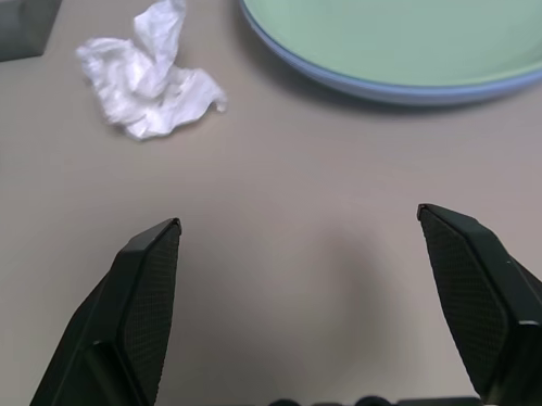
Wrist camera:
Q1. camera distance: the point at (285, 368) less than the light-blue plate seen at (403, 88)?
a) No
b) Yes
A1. b

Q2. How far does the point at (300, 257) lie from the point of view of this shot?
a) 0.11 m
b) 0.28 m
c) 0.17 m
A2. c

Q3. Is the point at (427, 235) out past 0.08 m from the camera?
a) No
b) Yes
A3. b

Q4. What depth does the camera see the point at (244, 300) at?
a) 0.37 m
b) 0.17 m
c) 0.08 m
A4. b

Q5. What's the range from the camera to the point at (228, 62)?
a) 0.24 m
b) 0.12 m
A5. a

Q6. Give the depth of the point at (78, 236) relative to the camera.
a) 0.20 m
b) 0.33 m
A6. a

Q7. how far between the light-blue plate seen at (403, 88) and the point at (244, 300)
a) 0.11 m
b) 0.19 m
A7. a

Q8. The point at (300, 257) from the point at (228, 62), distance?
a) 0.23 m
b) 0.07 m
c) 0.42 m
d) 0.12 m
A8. d

